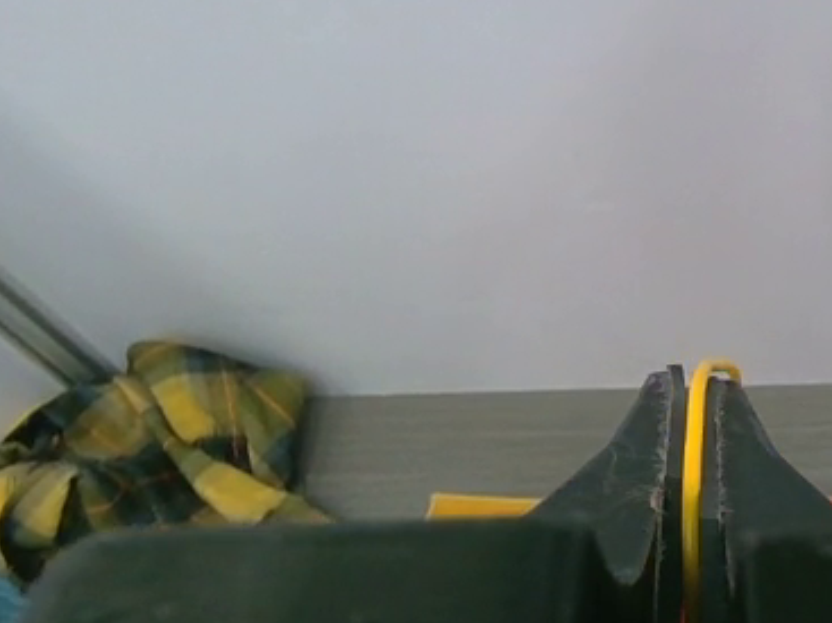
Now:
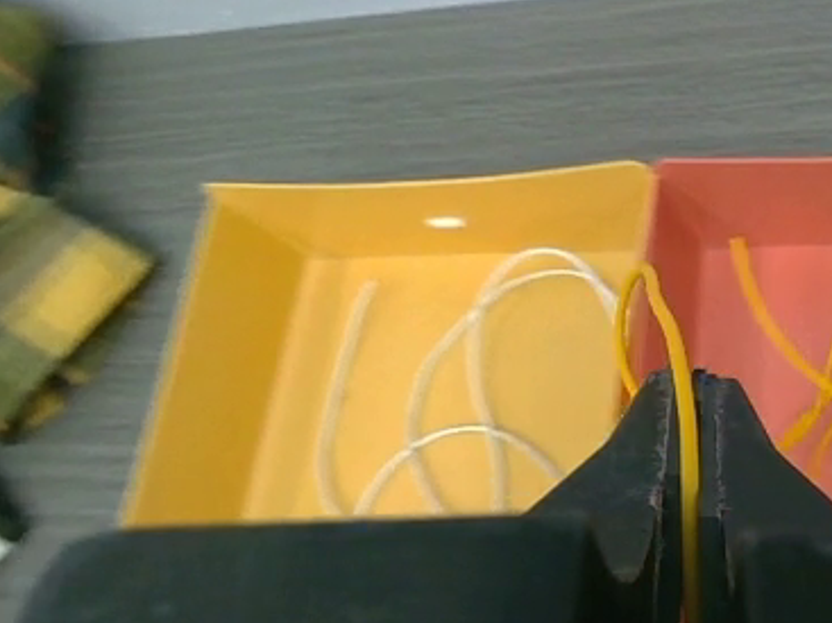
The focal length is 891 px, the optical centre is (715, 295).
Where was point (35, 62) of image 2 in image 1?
[296, 408]
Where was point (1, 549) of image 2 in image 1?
out of view
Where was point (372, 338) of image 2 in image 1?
hidden
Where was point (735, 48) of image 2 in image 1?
hidden
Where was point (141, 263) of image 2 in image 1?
hidden
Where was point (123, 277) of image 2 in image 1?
hidden
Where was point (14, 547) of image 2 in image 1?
out of view
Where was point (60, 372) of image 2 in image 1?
hidden
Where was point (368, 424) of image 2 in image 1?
out of view
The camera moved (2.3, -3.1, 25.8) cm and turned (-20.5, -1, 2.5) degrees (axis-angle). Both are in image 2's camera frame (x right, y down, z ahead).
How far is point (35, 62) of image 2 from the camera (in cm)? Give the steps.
In image 1: (296, 408)
Lens distortion: too large to triangulate
Depth by eye ≈ 44.8 cm
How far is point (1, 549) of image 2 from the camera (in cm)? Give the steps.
In image 1: out of view, so can't triangulate
Depth by eye ≈ 37.9 cm
